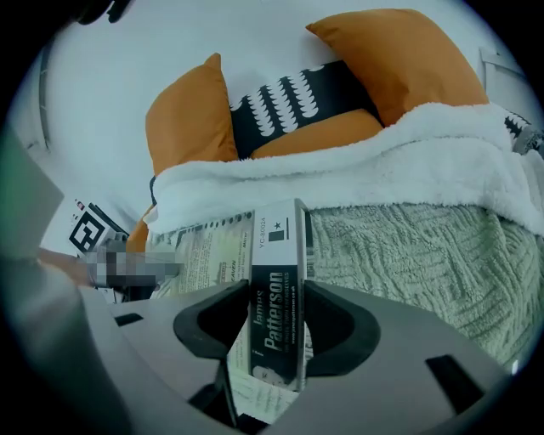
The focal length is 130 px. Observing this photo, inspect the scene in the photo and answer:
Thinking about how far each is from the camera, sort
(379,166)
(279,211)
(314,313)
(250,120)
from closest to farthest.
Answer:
(314,313) → (279,211) → (379,166) → (250,120)

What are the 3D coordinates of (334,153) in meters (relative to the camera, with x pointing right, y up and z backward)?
(0.089, 0.097, -0.167)

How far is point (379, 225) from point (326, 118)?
313 millimetres

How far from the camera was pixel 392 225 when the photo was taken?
13.5cm

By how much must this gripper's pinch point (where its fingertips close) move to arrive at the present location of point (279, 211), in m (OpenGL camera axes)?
(0.012, 0.059, -0.011)

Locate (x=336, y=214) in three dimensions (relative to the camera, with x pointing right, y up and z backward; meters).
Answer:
(0.092, 0.007, -0.179)

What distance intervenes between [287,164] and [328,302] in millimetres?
188

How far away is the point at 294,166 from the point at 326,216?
0.298ft

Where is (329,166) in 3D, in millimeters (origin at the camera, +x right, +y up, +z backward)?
(82, 78, -175)

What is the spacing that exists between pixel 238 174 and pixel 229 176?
0.020 m

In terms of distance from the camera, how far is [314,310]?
76mm

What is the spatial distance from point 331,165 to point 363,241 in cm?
11.6

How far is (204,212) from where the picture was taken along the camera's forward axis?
0.841 feet

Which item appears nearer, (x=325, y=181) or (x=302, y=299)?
(x=302, y=299)

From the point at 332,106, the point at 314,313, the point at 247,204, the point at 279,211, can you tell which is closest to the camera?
the point at 314,313

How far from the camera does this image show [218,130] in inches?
10.31

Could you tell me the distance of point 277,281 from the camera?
0.319 feet

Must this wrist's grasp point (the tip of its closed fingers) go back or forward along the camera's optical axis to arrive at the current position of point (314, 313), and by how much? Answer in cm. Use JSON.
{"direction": "back", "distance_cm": 3.1}

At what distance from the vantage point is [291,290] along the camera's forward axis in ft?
0.296

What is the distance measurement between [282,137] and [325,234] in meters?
0.277

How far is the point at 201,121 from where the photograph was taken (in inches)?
9.33

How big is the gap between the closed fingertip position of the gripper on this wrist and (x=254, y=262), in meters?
0.018

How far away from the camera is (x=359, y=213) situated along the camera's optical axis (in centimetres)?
16.6

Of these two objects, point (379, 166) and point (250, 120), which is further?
point (250, 120)

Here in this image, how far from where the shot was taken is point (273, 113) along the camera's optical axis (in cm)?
31.0

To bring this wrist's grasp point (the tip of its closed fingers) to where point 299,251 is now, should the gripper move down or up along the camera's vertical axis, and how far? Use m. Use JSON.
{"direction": "up", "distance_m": 0.026}

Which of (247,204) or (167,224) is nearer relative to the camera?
(247,204)
